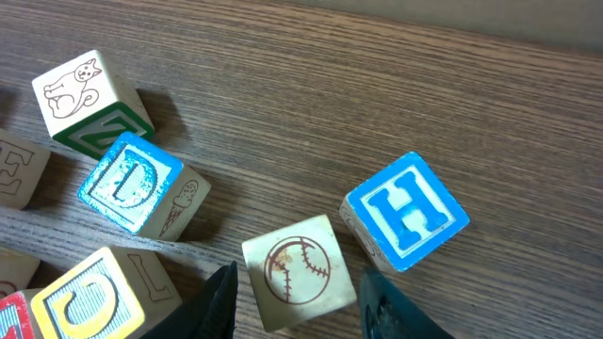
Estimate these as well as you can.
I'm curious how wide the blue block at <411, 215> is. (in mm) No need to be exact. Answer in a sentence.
Width-wise, the blue block at <411, 215> comes in at 30 mm.
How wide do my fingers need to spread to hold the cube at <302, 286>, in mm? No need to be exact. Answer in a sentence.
To fit around the cube at <302, 286>, the fingers should spread 29 mm.
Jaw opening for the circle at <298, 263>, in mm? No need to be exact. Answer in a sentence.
The width across the circle at <298, 263> works out to 21 mm.
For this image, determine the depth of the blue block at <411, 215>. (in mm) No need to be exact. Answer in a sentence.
The distance from the camera to the blue block at <411, 215> comes out to 100 mm.
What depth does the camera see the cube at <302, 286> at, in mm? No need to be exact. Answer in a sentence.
The cube at <302, 286> appears at a camera distance of 94 mm.
